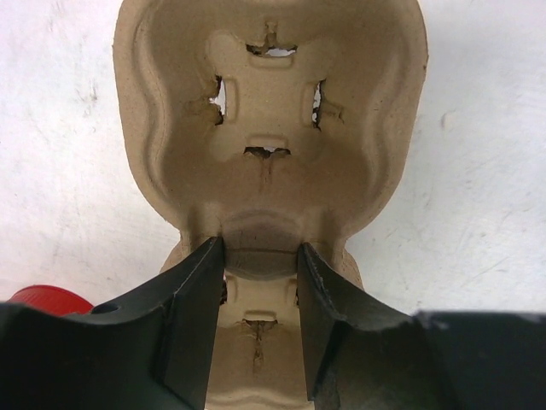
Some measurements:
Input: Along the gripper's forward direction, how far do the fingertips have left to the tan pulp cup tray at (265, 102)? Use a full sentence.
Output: Along the gripper's pointing direction, the tan pulp cup tray at (265, 102) lies ahead of the fingertips by 5.0 centimetres.
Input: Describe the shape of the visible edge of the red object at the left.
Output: Curved and rounded
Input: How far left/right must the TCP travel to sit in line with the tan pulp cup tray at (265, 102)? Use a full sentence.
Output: In the left-right direction, the tan pulp cup tray at (265, 102) is displaced from the claw by 0.2 centimetres to the right.
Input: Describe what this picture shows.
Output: Two dark gripper fingers are positioned over a brown molded-pulp cup carrier on a white surface, with part of a red object visible at the lower left.
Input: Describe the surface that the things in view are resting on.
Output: They are on a white surface with some scuffs and marks.
